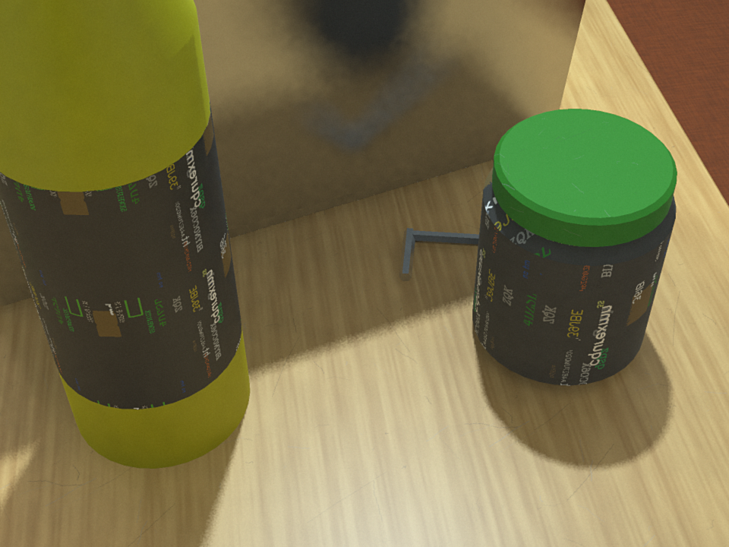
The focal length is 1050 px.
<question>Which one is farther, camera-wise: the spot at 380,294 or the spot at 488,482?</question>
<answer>It would be the spot at 380,294.</answer>
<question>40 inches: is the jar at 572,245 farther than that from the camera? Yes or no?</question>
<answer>no</answer>
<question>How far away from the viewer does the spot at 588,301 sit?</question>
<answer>It's 16.3 inches away.</answer>
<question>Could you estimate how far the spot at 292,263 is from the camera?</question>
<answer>Its depth is about 20.3 inches.</answer>
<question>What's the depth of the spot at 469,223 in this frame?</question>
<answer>Looks like 21.0 inches.</answer>
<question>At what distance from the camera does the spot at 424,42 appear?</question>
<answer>About 18.9 inches from the camera.</answer>
